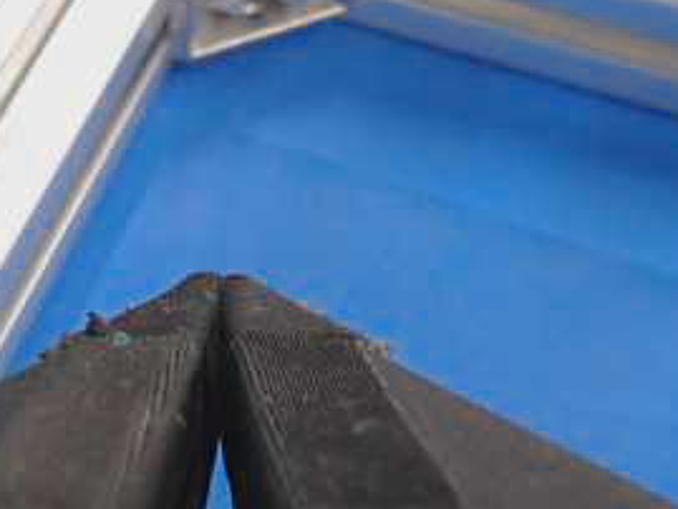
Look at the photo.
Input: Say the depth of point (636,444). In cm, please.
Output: 27.6 cm
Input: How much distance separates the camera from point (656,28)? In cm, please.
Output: 32.0 cm
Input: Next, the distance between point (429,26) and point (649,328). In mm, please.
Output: 77 mm
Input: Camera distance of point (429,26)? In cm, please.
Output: 32.6 cm
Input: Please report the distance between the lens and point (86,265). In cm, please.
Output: 28.1 cm
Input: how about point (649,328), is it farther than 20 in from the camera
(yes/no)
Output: no
